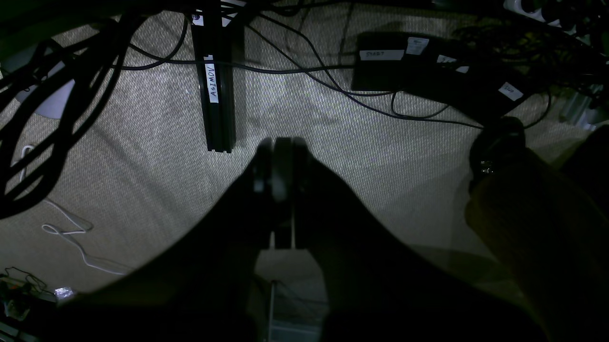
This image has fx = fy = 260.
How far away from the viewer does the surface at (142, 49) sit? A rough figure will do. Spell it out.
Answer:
Five hundred sixty-nine millimetres
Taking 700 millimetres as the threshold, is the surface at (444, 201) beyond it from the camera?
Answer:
Yes
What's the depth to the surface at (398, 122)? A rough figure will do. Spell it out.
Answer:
Six hundred seventy-three millimetres
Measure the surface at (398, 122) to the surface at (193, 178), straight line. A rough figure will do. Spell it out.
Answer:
Six hundred twenty-four millimetres
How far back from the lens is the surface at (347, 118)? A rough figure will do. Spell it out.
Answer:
Six hundred sixty-six millimetres
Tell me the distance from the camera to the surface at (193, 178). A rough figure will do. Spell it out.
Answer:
Eight hundred thirteen millimetres
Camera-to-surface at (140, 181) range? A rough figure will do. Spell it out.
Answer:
Eight hundred twenty-six millimetres
